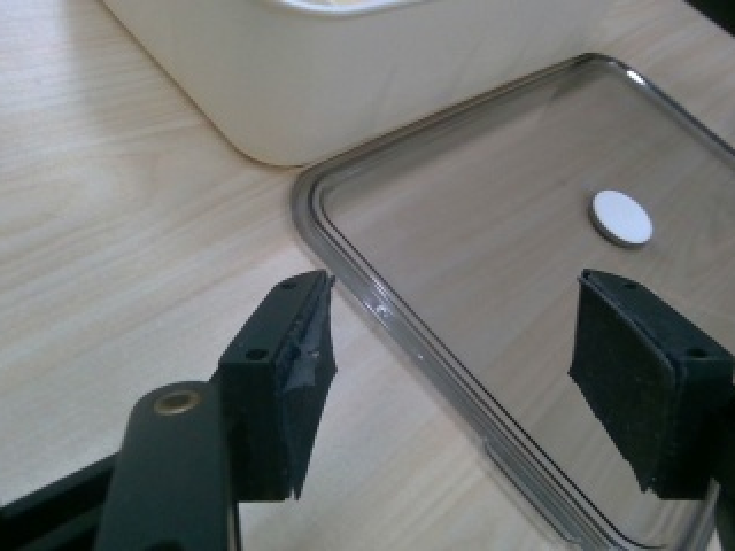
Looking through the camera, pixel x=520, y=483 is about one hundred sixty-seven millimetres away.
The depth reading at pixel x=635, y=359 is seventy-six millimetres.
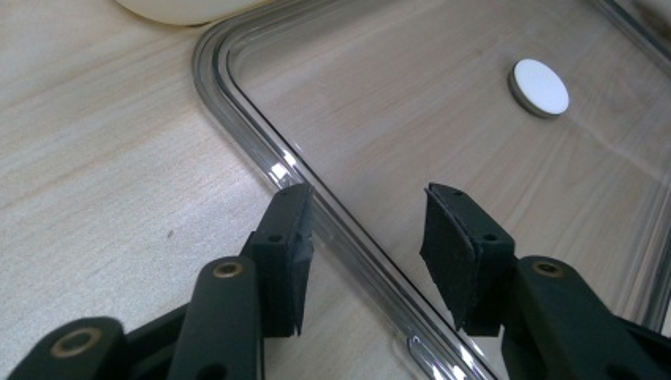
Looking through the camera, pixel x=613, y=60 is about two hundred thirty-five millimetres away.
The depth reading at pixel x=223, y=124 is one hundred nineteen millimetres.
